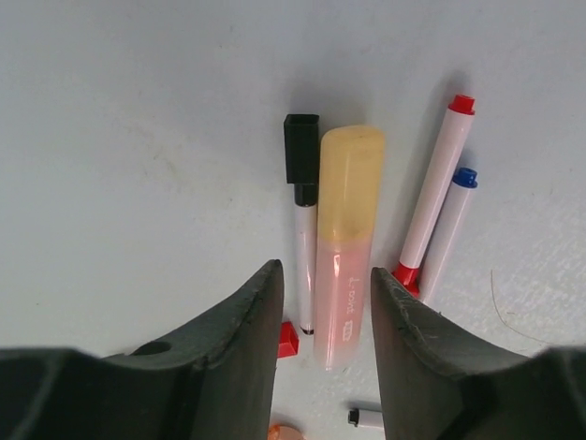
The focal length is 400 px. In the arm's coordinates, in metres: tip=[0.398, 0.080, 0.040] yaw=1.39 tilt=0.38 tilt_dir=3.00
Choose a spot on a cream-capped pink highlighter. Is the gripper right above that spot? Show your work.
Cream-capped pink highlighter: at (352, 144)
Going straight down, the gripper lands at: (325, 257)
Error right in the image ≈ 0.010 m
Error up in the image ≈ 0.047 m
Image right, in the arm's axes = (cos(yaw), sin(yaw)) = (cos(1.39), sin(1.39)) = (0.180, 0.984)
Image up, in the arm's axes = (-sin(yaw), cos(yaw)) = (-0.984, 0.180)
Move = error right × image right + error up × image up = 0.010 × (0.180, 0.984) + 0.047 × (-0.984, 0.180) = (-0.044, 0.018) m
Target = tip + move = (0.398, 0.080) + (-0.044, 0.018) = (0.354, 0.098) m
Length of the move = √((-0.044)² + 0.018²) = 0.048 m
Lined up (within 0.02 m)? 0.048 ≥ 0.02, so no
